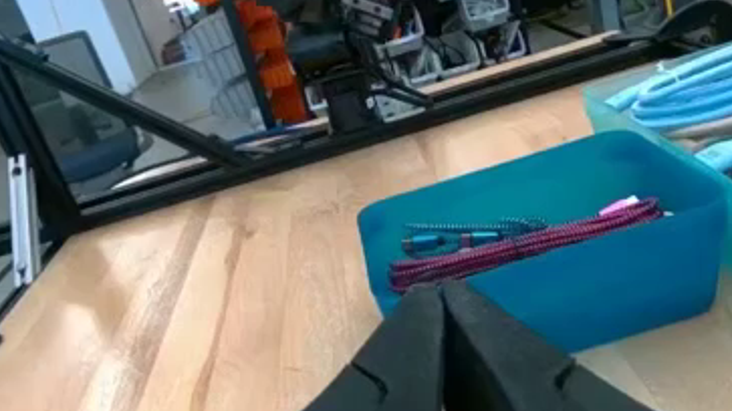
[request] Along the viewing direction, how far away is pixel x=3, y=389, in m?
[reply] 0.487 m
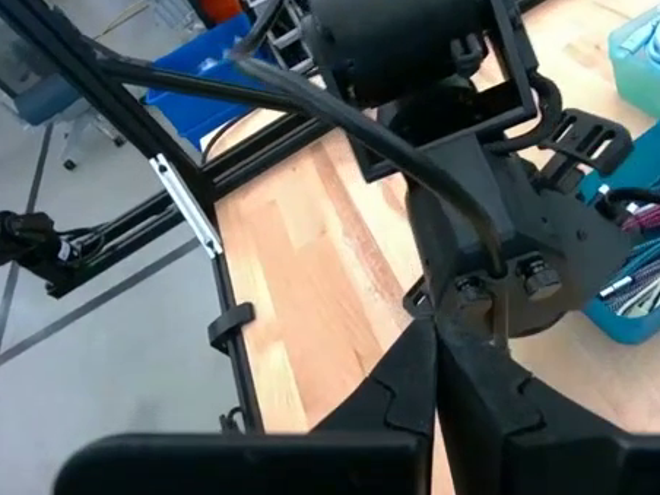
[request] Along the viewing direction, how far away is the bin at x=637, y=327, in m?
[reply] 0.331 m
